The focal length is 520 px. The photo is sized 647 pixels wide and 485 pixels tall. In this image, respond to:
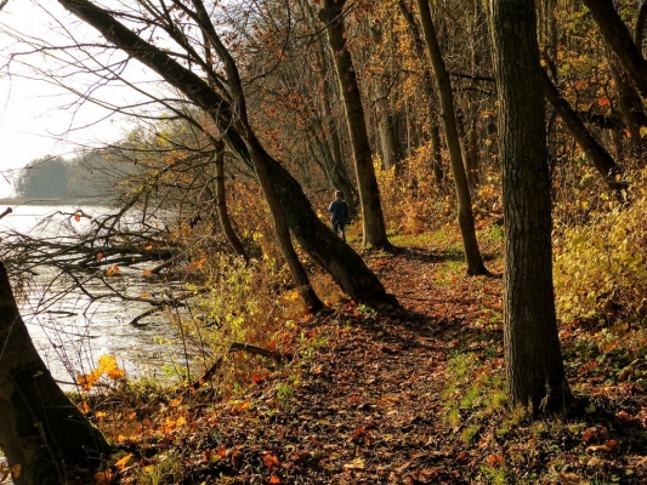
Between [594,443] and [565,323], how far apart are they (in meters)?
3.14

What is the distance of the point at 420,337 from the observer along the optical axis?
769cm

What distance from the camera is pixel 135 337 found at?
1181 centimetres

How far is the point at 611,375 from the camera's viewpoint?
4.78m

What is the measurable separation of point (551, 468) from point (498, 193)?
13.8m

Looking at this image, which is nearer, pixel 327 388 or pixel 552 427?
pixel 552 427

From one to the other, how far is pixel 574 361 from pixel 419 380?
173 cm

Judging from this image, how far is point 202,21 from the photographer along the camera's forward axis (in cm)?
749

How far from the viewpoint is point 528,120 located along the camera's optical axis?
3783 millimetres

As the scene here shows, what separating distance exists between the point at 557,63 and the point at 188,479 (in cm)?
1432

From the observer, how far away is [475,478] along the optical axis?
369 cm

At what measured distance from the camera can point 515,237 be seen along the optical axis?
401cm

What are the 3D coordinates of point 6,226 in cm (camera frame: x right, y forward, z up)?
(-300, 491, 16)

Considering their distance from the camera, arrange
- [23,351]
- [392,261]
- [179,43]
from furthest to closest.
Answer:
1. [392,261]
2. [179,43]
3. [23,351]

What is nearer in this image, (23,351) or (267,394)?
(23,351)

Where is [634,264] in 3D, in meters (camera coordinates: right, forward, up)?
(3.44, 5.67, -0.25)

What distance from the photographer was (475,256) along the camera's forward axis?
1027cm

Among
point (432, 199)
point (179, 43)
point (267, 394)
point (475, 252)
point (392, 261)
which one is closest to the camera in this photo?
point (267, 394)

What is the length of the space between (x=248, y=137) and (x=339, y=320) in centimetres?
327

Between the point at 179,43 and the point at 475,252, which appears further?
the point at 475,252

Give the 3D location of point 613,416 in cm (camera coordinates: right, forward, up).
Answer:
(224, 395, -134)

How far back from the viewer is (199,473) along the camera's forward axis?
13.4 feet

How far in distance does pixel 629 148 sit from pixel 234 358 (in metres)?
7.43
